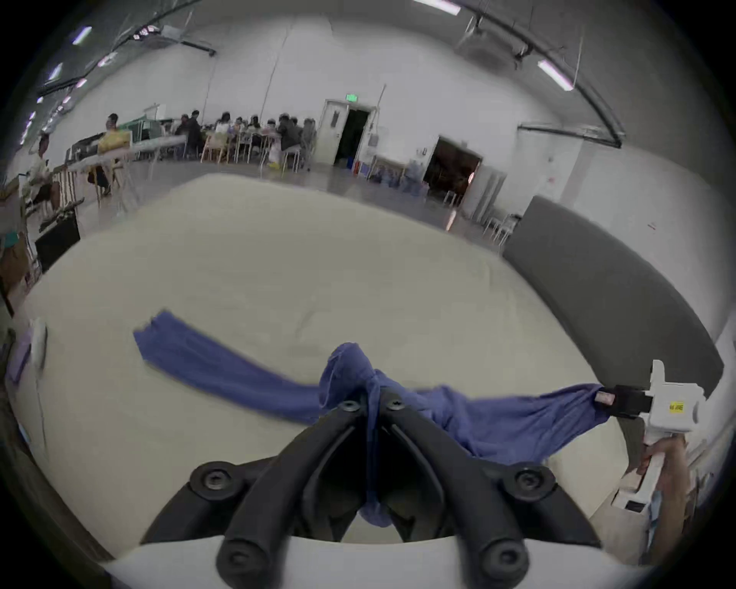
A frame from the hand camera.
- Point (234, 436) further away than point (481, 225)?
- No
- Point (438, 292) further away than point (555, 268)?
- No
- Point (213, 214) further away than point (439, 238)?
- No
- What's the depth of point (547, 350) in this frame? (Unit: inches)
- 22.2 inches
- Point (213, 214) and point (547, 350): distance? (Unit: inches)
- 48.7 inches
